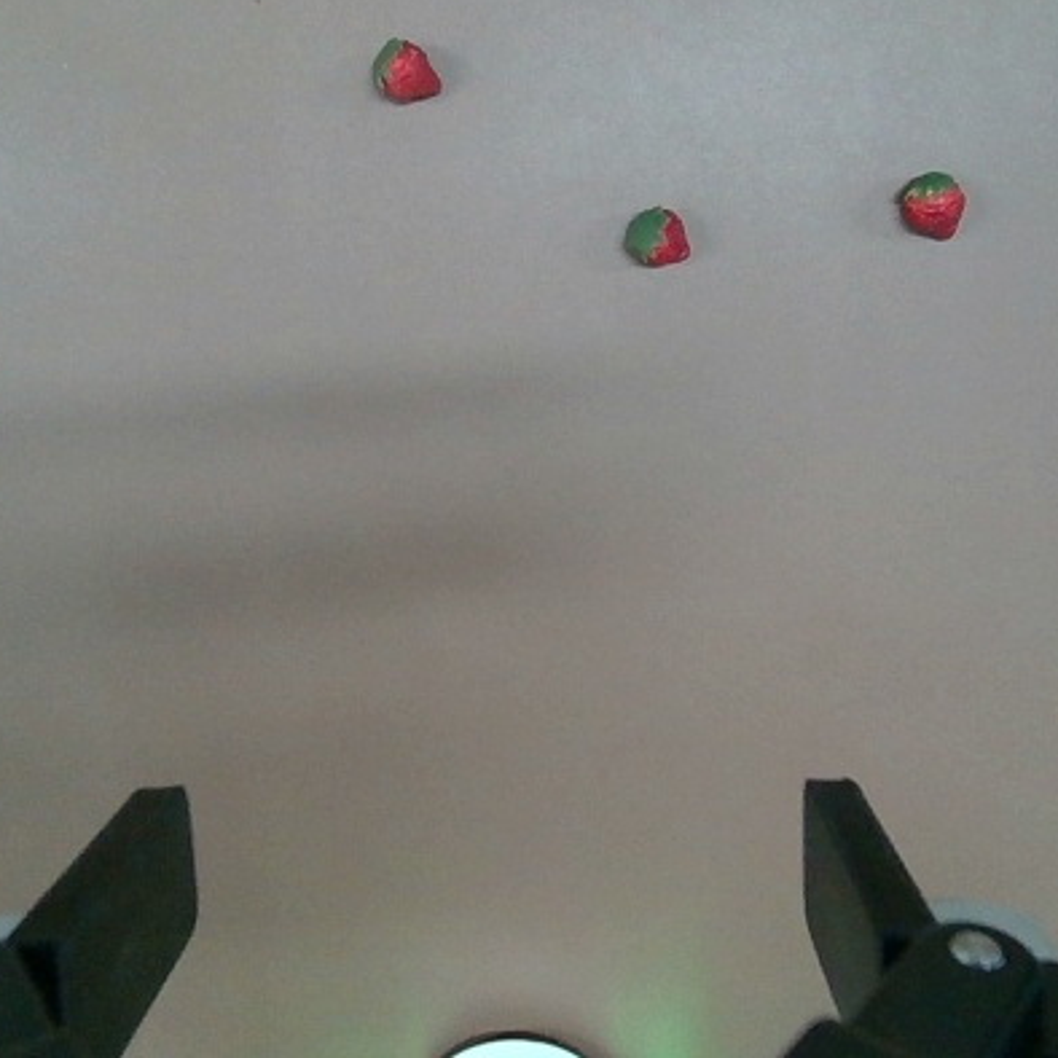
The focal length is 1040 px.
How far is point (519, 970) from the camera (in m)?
0.693
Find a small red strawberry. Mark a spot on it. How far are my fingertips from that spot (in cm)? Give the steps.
Where the fingertips would meet: pixel (499, 796), depth ≈ 16.4 cm
Small red strawberry: pixel (933, 205), depth ≈ 57.5 cm
Forward = object depth − fingertip depth = 57.5 − 16.4 = 41.1 cm
Right of the fingertips ≈ 21.3 cm
Down from the fingertips ≈ -17.8 cm
Straight-line distance = √(forward² + right² + down²) = √(41.1² + 21.3² + (-17.8)²) = 49.6 cm
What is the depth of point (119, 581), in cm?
63.9
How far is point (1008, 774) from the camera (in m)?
0.662
